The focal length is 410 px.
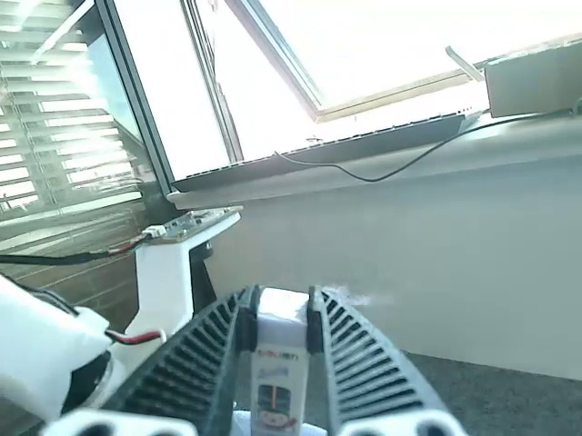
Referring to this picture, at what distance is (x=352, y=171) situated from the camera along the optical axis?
47.9 cm

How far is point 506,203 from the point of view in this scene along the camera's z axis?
1.345 ft

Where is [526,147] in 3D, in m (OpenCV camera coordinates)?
(0.194, -0.061, 0.356)

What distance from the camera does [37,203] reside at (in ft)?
2.05

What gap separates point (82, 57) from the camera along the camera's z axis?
0.67 meters

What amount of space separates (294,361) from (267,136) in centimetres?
70.6

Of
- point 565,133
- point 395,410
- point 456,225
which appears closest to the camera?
point 395,410

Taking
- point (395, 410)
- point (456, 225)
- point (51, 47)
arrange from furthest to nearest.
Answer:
1. point (51, 47)
2. point (456, 225)
3. point (395, 410)

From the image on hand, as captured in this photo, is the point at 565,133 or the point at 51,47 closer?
the point at 565,133

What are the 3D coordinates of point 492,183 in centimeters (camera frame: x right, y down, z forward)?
(18.9, -3.4, 41.0)

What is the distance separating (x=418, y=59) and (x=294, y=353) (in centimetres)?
58.6

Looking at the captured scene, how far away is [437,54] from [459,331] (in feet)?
1.26

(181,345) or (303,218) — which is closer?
(181,345)

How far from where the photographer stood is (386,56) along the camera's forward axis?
63.0 cm

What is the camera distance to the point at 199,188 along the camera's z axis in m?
0.68

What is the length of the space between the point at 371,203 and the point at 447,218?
9.3cm

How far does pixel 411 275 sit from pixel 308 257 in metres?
0.15

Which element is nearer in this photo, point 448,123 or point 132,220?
point 448,123

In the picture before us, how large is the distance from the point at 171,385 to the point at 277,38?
0.70 metres

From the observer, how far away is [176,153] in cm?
74.7

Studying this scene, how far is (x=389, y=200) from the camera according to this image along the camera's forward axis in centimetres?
48.6

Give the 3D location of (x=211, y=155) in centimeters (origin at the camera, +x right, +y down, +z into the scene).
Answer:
(-17.5, -12.0, 78.6)

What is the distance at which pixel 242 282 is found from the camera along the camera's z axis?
0.70 meters
